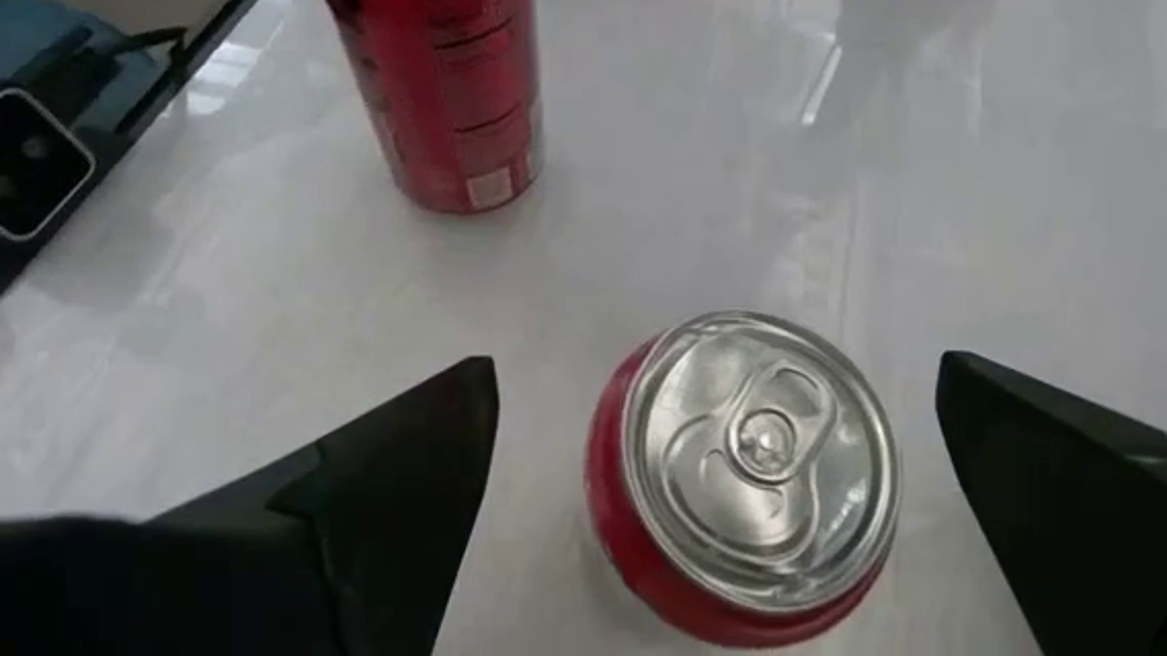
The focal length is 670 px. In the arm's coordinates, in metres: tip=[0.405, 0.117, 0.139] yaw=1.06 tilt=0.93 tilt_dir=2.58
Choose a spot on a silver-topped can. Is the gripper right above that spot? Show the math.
Silver-topped can: pixel (745, 482)
Spot straight below the gripper: (700, 434)
Error right in the picture ≈ 0.009 m
Error up in the picture ≈ -0.008 m
Picture right, in the arm's axes = (cos(yaw), sin(yaw)) = (cos(1.06), sin(1.06)) = (0.489, 0.872)
Picture up, in the arm's axes = (-sin(yaw), cos(yaw)) = (-0.872, 0.489)
Move = error right × picture right + error up × picture up = 0.009 × (0.489, 0.872) + (-0.008) × (-0.872, 0.489) = (0.011, 0.004) m
Target = tip + move = (0.405, 0.117) + (0.011, 0.004) = (0.416, 0.121) m
Length of the move = √(0.011² + 0.004²) = 0.012 m
Lined up (within 0.02 m)? 0.012 < 0.02, so yes
